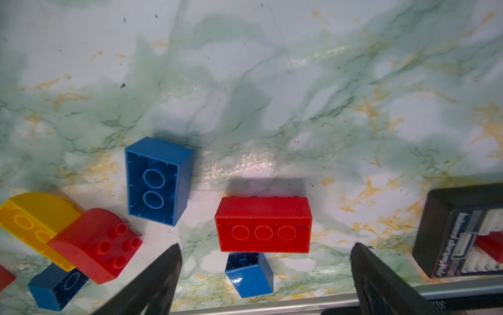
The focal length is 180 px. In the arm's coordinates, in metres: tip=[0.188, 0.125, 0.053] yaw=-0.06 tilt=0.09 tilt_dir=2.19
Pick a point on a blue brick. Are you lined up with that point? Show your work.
Blue brick: at (159, 163)
Where the gripper would land: (265, 216)
Error right in the image ≈ -0.065 m
Error up in the image ≈ 0.036 m
Image right, in the arm's axes = (cos(yaw), sin(yaw)) = (cos(-0.06), sin(-0.06)) = (0.998, -0.060)
Image up, in the arm's axes = (-sin(yaw), cos(yaw)) = (0.060, 0.998)
Move = error right × image right + error up × image up = -0.065 × (0.998, -0.060) + 0.036 × (0.060, 0.998) = (-0.063, 0.040) m
Goal = tip + move = (0.188, 0.125) + (-0.063, 0.040) = (0.125, 0.165) m
Length of the move = √((-0.063)² + 0.040²) = 0.075 m
Lined up (within 0.02 m)? 0.075 ≥ 0.02, so no
